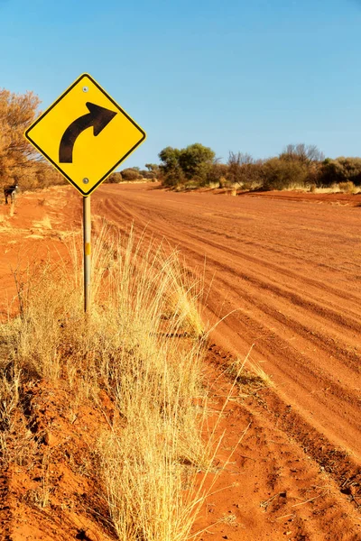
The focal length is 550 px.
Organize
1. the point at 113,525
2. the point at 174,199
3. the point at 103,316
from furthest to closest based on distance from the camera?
the point at 174,199 > the point at 103,316 > the point at 113,525

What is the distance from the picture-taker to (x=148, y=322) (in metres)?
5.02

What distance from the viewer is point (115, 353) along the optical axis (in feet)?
15.6

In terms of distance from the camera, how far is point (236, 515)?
3.33m

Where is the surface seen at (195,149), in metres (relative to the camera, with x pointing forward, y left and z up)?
(70.38, -1.92, 15.62)

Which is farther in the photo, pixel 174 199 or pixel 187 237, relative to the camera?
pixel 174 199

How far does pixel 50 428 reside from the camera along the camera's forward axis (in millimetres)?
3604

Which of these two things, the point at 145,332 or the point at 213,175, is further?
the point at 213,175

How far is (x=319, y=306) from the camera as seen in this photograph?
747 centimetres

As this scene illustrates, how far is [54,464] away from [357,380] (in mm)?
3079

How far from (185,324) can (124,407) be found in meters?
2.64

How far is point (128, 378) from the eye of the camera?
13.0 ft

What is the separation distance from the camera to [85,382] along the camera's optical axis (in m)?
4.21

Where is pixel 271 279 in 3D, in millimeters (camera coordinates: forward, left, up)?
(9219, -1529, -144)

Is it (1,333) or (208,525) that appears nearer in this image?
(208,525)

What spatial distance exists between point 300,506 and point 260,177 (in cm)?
4386

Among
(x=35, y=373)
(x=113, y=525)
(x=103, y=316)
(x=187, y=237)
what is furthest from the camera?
(x=187, y=237)

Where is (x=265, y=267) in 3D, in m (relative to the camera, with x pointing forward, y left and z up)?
(10.23, -1.59, 0.06)

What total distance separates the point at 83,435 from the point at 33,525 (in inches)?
40.2

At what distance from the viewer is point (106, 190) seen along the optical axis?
5147 centimetres

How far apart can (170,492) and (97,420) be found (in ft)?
4.31

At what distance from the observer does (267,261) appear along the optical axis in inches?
423

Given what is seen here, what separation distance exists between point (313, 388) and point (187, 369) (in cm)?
139
